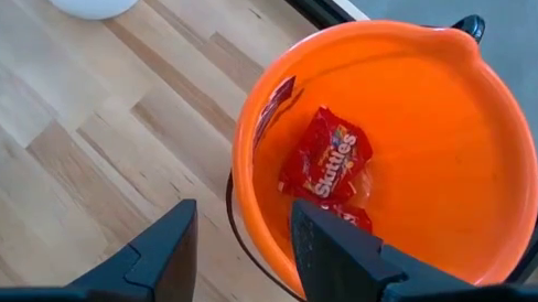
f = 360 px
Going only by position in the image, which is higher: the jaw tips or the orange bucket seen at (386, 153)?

the orange bucket seen at (386, 153)

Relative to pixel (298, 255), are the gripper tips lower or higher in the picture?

higher

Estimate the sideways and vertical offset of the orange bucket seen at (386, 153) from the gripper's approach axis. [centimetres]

13.3 right and 5.1 down

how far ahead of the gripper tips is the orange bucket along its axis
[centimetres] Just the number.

18.6

